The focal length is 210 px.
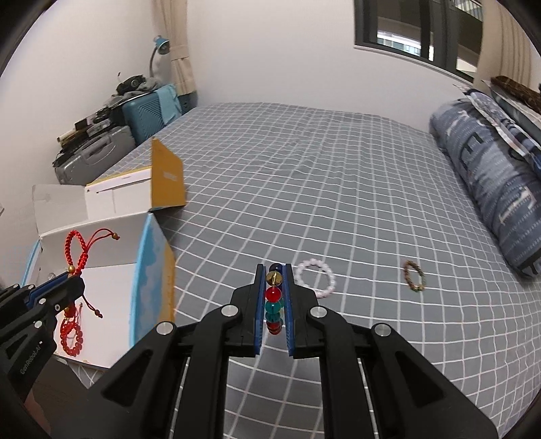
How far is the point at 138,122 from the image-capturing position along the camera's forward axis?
831mm

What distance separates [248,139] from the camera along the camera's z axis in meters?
0.80

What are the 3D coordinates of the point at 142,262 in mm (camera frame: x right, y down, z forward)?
(-168, 53, 218)

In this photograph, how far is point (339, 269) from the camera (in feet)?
1.13

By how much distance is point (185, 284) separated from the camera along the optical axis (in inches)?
12.54

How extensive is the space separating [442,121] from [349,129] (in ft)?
1.59

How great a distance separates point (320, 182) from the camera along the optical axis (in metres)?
0.57

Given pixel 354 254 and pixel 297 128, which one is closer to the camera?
pixel 354 254

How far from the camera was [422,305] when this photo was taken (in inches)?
10.72

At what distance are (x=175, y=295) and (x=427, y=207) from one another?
64.9 centimetres

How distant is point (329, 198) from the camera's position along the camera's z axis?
1.678 feet

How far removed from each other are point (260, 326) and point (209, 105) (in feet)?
4.36

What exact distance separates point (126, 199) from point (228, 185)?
296mm

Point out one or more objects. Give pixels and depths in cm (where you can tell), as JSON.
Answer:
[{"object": "multicoloured bead bracelet", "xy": [274, 297]}, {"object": "grey checked bedspread", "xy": [304, 169], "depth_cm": 62.0}, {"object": "pink-white bead bracelet", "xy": [316, 279]}, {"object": "brown bead bracelet", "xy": [414, 277]}, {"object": "rolled blue quilt", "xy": [490, 176]}]

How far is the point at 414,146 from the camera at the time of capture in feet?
2.40

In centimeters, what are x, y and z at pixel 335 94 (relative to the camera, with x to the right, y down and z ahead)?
(30.3, -65.0, 90.7)

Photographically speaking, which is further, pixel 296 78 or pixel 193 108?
pixel 193 108

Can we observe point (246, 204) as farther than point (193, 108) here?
No
